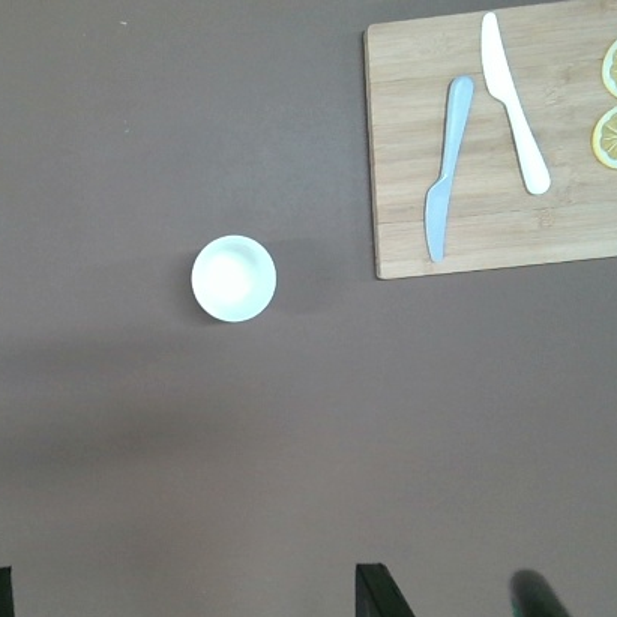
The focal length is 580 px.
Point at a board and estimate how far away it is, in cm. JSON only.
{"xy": [562, 210], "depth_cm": 57.6}
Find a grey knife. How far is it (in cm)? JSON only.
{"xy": [448, 167], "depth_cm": 56.6}
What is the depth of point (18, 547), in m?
0.67
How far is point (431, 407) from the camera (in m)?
0.63
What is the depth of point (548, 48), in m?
0.55
